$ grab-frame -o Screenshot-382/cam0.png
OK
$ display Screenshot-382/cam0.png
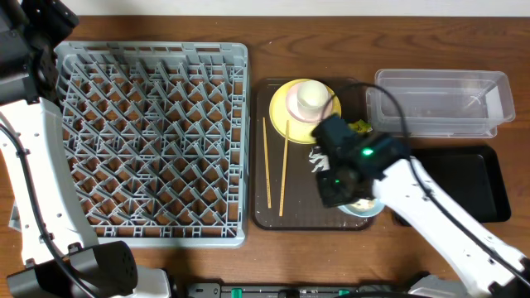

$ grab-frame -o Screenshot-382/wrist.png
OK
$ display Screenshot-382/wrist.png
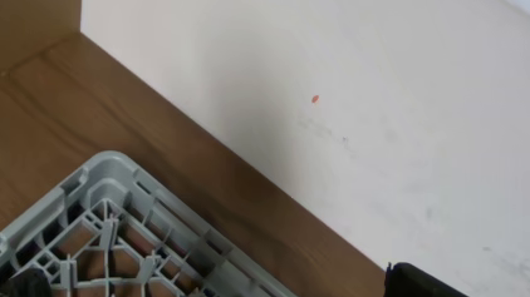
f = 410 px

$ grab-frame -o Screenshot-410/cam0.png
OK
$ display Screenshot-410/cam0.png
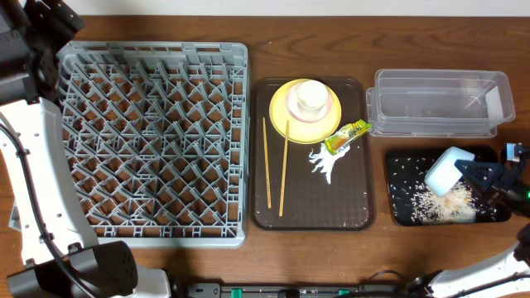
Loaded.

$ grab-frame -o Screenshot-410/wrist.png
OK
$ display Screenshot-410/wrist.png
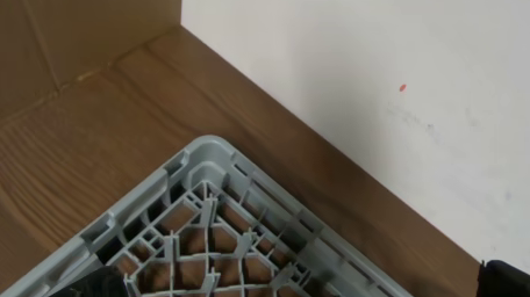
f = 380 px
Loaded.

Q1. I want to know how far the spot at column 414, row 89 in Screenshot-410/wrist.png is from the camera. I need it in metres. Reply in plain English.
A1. The estimated depth of the spot at column 414, row 89 in Screenshot-410/wrist.png from the camera is 0.426m.

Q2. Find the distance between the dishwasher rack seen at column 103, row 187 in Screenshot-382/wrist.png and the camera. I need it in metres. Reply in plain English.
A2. By my estimate, the dishwasher rack seen at column 103, row 187 in Screenshot-382/wrist.png is 0.433m from the camera.

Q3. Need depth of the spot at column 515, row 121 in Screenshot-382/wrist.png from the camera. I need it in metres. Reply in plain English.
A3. In camera coordinates, the spot at column 515, row 121 in Screenshot-382/wrist.png has a depth of 0.381m.

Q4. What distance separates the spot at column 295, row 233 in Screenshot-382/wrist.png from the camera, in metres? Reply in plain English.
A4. The range from the camera to the spot at column 295, row 233 in Screenshot-382/wrist.png is 0.558m.

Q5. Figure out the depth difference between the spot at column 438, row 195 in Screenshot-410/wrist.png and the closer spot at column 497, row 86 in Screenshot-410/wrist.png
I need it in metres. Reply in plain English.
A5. Behind the spot at column 497, row 86 in Screenshot-410/wrist.png, at a greater camera distance, sits the spot at column 438, row 195 in Screenshot-410/wrist.png, by 0.136m.

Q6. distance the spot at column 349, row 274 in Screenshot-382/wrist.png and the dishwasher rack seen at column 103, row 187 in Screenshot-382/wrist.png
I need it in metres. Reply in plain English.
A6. The dishwasher rack seen at column 103, row 187 in Screenshot-382/wrist.png lies at a distance from the spot at column 349, row 274 in Screenshot-382/wrist.png of about 0.336m.

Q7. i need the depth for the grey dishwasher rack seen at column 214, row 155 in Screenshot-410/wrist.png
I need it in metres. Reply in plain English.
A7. The estimated depth of the grey dishwasher rack seen at column 214, row 155 in Screenshot-410/wrist.png from the camera is 0.440m.

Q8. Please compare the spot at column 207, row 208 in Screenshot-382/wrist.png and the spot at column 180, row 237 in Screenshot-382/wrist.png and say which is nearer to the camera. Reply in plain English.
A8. Checking the spot at column 207, row 208 in Screenshot-382/wrist.png against the spot at column 180, row 237 in Screenshot-382/wrist.png, the one with less depth is the spot at column 180, row 237 in Screenshot-382/wrist.png.

